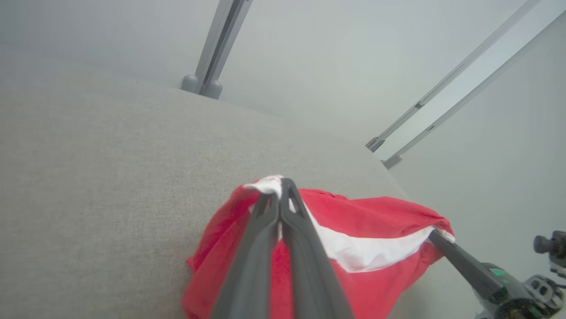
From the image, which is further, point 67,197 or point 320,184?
point 320,184

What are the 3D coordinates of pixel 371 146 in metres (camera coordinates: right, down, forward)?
(0.510, -0.033, 1.229)

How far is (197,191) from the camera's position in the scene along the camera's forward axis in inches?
8.48

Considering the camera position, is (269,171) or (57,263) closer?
(57,263)

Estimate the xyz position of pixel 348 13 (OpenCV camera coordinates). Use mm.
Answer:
(193, -397, 617)

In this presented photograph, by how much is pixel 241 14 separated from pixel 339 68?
1.243 ft

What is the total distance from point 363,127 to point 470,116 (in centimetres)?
46.5

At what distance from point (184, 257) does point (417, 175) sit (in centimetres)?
118.3

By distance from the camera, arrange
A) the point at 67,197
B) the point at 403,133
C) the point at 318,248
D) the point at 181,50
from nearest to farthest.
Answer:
1. the point at 318,248
2. the point at 67,197
3. the point at 181,50
4. the point at 403,133

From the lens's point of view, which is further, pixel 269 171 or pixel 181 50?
pixel 181 50

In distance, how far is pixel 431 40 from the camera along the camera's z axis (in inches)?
31.32

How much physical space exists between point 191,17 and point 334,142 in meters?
0.439

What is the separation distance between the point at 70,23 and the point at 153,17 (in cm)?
16.1

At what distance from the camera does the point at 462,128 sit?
97.2 centimetres

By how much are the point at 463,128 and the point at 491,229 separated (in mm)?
439

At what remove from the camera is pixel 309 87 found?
79.0cm

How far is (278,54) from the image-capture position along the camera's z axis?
2.141 feet

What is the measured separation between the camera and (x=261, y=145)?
12.90 inches

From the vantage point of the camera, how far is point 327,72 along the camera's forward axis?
766 millimetres

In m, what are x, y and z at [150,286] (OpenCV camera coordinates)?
(-0.090, 0.092, 0.147)

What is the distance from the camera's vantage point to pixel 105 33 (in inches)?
18.07

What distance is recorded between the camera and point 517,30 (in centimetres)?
86.5

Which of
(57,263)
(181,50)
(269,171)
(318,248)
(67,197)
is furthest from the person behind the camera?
(181,50)
